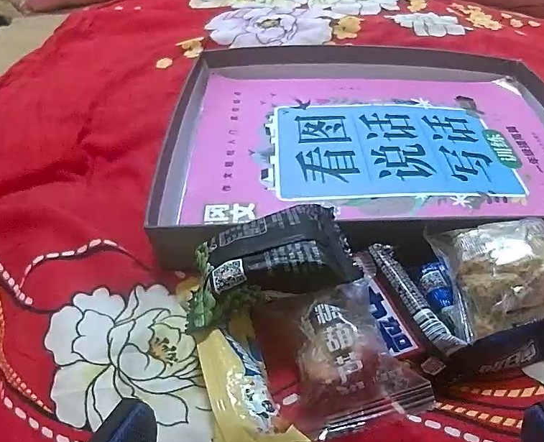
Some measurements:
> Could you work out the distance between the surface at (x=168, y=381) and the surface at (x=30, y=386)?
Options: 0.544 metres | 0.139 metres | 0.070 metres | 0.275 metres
0.070 metres
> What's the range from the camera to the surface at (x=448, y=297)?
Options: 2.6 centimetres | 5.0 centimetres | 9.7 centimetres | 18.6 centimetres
18.6 centimetres
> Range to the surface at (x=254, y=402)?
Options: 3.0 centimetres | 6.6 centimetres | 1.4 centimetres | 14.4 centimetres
14.4 centimetres
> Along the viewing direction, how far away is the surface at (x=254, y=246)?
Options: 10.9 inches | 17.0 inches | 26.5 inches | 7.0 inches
7.0 inches
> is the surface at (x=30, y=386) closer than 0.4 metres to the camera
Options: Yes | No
Yes
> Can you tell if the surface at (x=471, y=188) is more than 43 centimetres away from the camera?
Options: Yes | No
No
